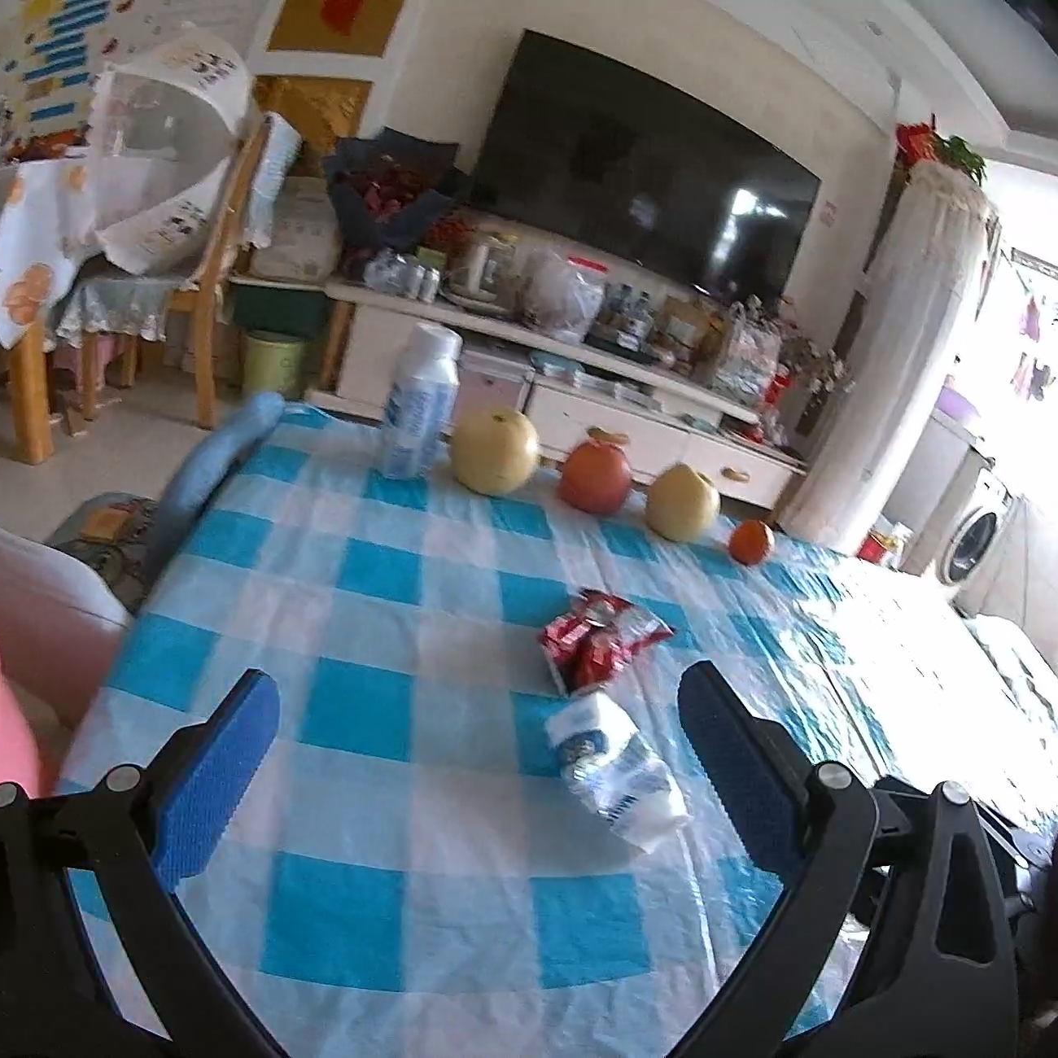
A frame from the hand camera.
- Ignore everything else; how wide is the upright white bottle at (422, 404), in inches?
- About 2.2 inches.
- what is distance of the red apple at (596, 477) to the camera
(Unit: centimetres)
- Its depth is about 47.4 centimetres.
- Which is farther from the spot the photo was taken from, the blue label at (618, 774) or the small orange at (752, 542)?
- The small orange is deeper.
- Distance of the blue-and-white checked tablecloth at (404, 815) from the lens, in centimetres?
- Maybe 19.9 centimetres.
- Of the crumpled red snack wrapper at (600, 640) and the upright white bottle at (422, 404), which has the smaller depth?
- The crumpled red snack wrapper is nearer the lens.
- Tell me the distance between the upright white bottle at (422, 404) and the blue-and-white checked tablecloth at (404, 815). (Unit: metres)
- I get 0.314 metres.
